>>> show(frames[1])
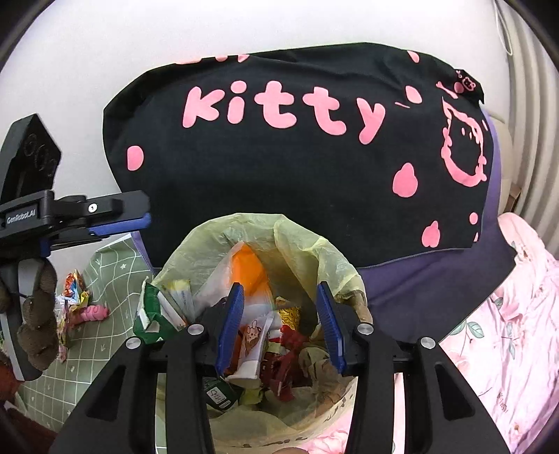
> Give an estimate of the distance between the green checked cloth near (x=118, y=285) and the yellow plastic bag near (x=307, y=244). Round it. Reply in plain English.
33 cm or so.
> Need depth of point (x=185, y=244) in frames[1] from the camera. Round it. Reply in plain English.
Roughly 22 cm.
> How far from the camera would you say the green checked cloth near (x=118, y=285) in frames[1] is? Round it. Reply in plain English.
Approximately 29 cm.
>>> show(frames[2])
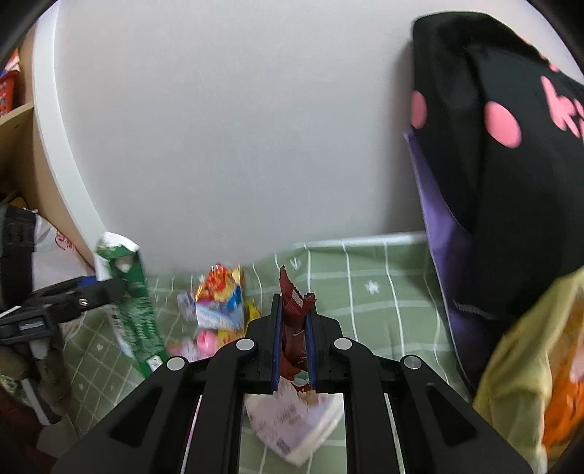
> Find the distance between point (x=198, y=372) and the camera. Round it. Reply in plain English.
7 cm, roughly.
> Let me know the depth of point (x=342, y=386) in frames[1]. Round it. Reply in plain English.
10 cm or so.
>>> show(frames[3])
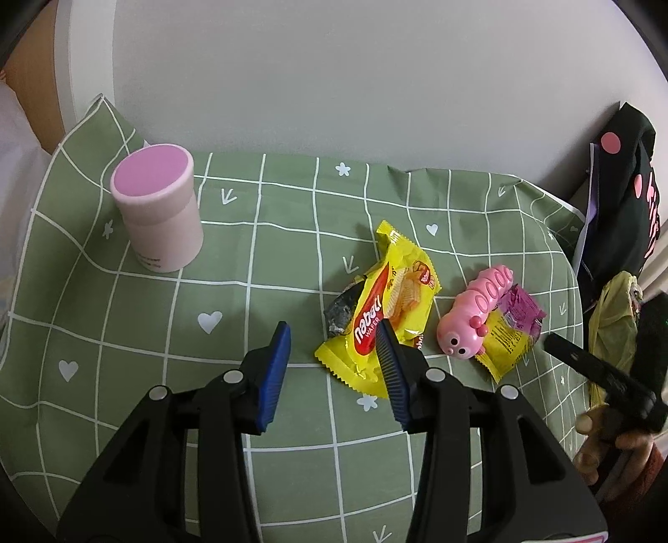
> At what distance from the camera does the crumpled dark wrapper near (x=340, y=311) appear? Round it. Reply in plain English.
About 15 cm.
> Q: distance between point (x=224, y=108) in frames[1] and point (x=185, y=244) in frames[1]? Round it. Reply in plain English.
Around 17 cm.
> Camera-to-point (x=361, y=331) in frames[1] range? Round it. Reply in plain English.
The depth is 7 cm.
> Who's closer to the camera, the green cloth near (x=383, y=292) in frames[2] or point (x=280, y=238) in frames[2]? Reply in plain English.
The green cloth near (x=383, y=292) in frames[2] is nearer the lens.
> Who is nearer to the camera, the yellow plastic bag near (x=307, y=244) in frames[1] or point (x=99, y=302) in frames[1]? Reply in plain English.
Should be the yellow plastic bag near (x=307, y=244) in frames[1].
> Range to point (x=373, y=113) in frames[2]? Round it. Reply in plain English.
Depth: 19 cm.
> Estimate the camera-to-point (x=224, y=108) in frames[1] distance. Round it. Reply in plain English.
Maybe 23 cm.
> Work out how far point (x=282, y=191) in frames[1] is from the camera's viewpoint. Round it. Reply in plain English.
About 26 cm.
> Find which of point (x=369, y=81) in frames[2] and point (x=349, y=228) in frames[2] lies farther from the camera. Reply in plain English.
Farther: point (x=349, y=228) in frames[2]
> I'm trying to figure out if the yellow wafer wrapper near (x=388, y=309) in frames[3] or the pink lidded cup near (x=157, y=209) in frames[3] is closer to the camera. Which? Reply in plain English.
The pink lidded cup.
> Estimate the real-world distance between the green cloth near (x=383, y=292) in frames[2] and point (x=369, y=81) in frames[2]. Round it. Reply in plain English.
I'd say 22 cm.
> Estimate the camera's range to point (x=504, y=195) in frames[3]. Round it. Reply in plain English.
It's roughly 24 cm from the lens.
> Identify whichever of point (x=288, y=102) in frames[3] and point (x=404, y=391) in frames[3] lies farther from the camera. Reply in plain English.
Point (x=288, y=102) in frames[3] is the farther one.
